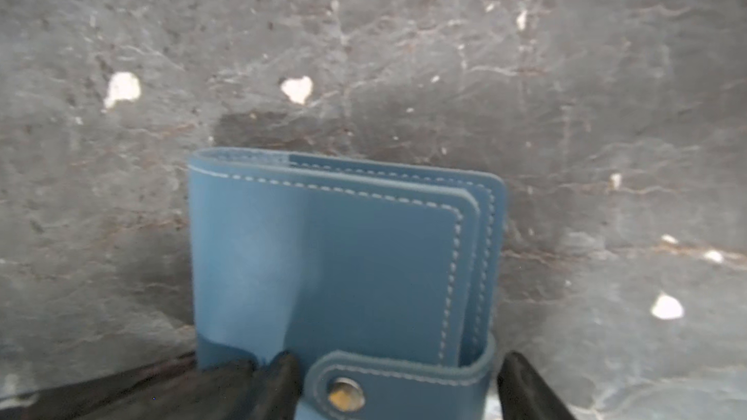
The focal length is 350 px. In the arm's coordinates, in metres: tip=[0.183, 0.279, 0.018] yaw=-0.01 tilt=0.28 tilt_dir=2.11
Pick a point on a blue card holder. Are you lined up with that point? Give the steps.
Blue card holder: pixel (346, 254)
Spot straight below the gripper: (398, 369)
Offset right in the image ≈ -0.011 m
Offset up in the image ≈ 0.035 m
Image right, in the arm's axes = (cos(yaw), sin(yaw)) = (cos(-0.01), sin(-0.01)) = (1.000, -0.010)
Image up, in the arm's axes = (-sin(yaw), cos(yaw)) = (0.010, 1.000)
Move = offset right × image right + offset up × image up = -0.011 × (1.000, -0.010) + 0.035 × (0.010, 1.000) = (-0.011, 0.035) m
Target = tip + move = (0.183, 0.279) + (-0.011, 0.035) = (0.172, 0.314) m
Distance to move = √((-0.011)² + 0.035²) = 0.037 m
Lined up (within 0.02 m)? 0.037 ≥ 0.02, so no
